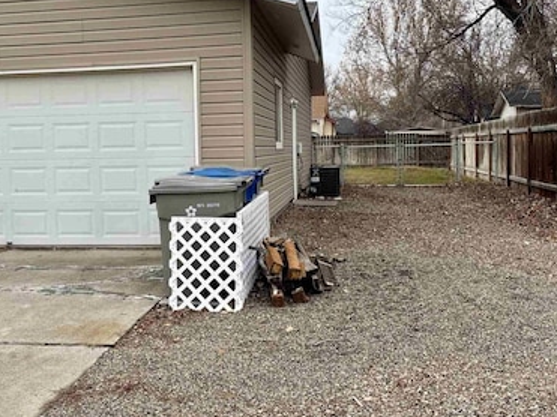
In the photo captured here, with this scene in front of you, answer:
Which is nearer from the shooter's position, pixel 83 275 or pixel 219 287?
pixel 219 287

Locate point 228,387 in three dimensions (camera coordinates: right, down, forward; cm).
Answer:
(-29, 102, 392)

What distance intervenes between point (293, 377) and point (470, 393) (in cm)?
98

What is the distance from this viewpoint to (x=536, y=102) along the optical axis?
3264 centimetres

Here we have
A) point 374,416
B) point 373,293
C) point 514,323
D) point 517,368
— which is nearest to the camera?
point 374,416

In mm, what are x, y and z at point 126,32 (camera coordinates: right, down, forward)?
(-1818, -2118, 8087)

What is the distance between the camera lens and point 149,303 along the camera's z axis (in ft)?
19.0

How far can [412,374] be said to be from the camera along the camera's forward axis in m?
4.16

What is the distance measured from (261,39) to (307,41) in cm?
176

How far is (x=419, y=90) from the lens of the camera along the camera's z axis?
35079 millimetres

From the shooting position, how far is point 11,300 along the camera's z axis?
5913mm

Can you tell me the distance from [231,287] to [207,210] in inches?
26.2

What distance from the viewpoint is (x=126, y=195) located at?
330 inches

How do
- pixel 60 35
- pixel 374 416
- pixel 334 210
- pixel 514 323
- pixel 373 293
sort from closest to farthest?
pixel 374 416 → pixel 514 323 → pixel 373 293 → pixel 60 35 → pixel 334 210

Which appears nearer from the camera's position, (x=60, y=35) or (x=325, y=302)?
(x=325, y=302)

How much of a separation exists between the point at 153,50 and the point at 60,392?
522 centimetres

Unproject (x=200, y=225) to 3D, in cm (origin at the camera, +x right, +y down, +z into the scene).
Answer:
(-65, 14, 564)

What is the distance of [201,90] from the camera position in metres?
8.08

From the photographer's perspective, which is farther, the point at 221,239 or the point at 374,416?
the point at 221,239

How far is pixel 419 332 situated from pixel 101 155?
190 inches

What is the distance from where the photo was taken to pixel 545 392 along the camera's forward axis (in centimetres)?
390

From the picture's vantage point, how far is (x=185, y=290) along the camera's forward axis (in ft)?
18.9

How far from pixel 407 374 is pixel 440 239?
5.87 m
